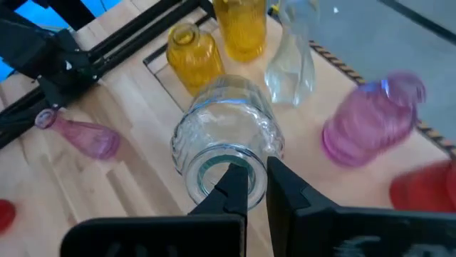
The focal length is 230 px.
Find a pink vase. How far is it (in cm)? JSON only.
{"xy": [372, 121], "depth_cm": 18.4}
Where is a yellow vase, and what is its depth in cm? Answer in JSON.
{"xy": [192, 51], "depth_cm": 24.8}
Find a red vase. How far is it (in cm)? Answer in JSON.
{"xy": [422, 189], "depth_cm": 20.9}
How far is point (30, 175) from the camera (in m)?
0.49
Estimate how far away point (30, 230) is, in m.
0.45
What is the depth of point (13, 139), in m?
0.53
